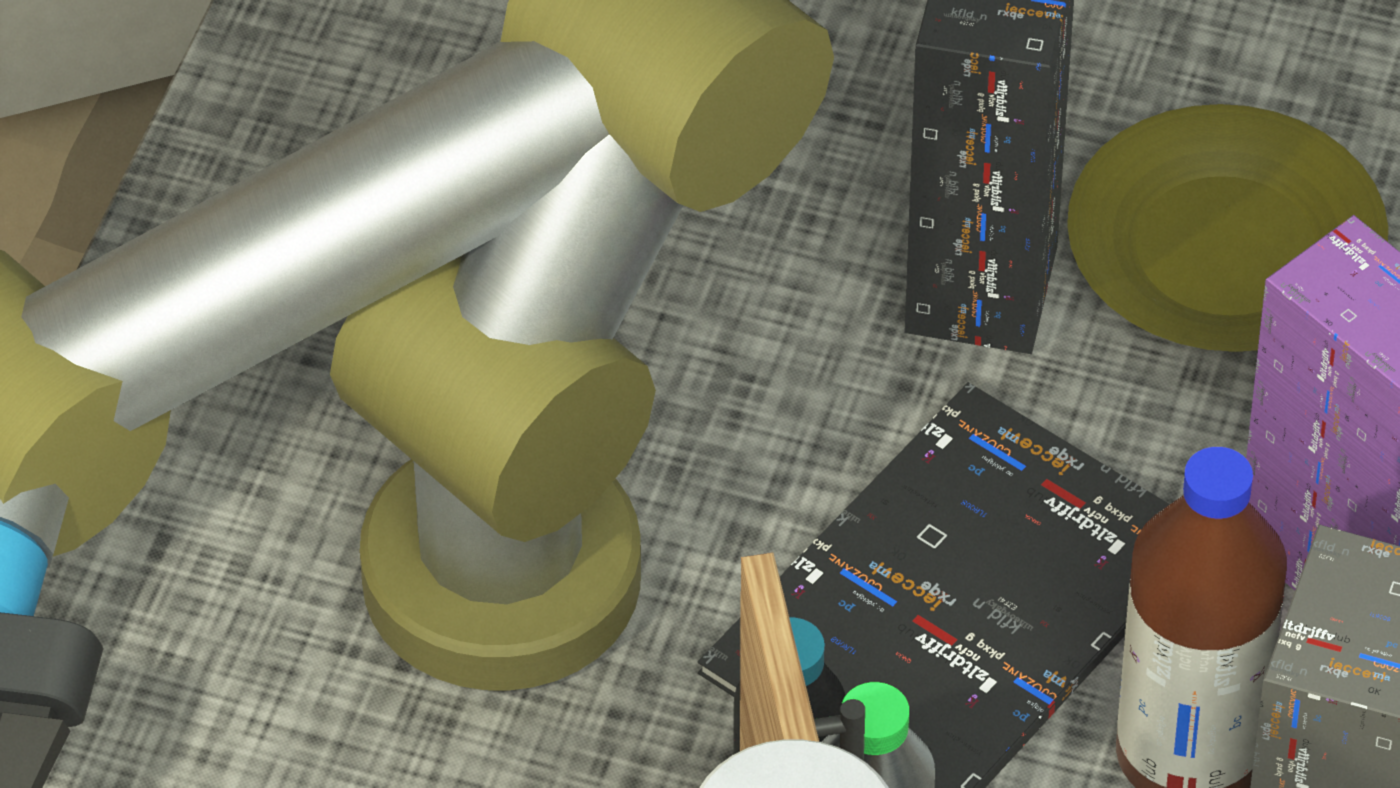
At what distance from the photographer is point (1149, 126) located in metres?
3.127

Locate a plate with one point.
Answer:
[1210,217]

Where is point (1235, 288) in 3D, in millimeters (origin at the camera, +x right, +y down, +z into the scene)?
(265, -52, 3081)

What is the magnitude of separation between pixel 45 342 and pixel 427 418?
176 mm

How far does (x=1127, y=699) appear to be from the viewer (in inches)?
112.73

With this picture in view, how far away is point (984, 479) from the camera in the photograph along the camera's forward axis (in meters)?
3.000

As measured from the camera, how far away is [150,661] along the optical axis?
9.670ft

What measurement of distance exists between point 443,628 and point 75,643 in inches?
8.25

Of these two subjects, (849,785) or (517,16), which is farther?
(517,16)

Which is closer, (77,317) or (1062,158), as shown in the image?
(77,317)

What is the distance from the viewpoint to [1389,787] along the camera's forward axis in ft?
9.061

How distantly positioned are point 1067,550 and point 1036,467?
2.03 inches

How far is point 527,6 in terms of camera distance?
2.770 m

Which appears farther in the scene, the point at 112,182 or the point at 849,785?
the point at 112,182

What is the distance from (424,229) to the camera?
2784 millimetres

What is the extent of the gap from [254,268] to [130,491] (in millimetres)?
145

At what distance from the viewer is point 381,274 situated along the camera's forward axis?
279.7cm

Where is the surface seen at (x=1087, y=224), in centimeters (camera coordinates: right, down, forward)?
(19.3, -8.4, 309.1)
